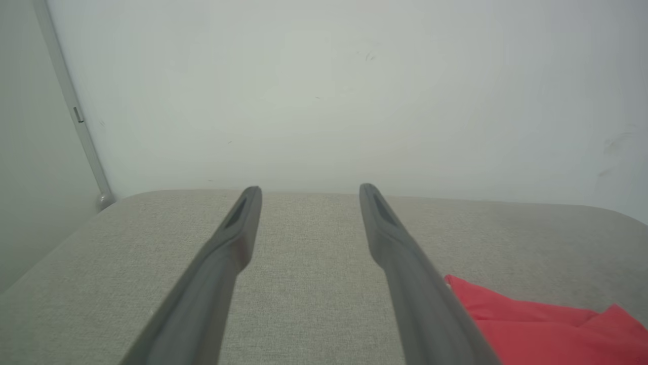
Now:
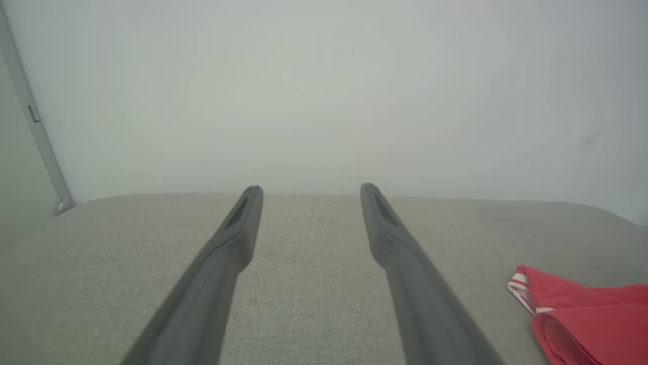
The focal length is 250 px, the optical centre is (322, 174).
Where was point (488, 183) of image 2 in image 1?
[506, 185]
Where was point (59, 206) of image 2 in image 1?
[101, 198]
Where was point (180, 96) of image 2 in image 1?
[210, 99]
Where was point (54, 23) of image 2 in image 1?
[97, 32]
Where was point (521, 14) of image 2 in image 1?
[545, 17]
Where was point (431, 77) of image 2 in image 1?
[450, 80]
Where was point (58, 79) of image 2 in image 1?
[100, 83]
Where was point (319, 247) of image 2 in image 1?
[339, 244]
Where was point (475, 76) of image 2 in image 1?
[495, 79]
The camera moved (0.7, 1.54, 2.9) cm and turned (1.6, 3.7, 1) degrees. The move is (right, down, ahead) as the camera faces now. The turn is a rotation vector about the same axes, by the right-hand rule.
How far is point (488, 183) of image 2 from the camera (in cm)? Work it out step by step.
Same point in image 1: (506, 185)
Lens distortion: small
Corrected for the turn = (506, 185) rotated by (-1.6, -3.7, -1) degrees = (483, 188)
Shift in x = 483 - 488 = -5 px, too small to triangulate
Depth by eye ≈ 68.2 cm
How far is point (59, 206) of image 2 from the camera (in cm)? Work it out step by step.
Same point in image 1: (101, 198)
Lens distortion: too large to triangulate
Depth by eye ≈ 57.5 cm
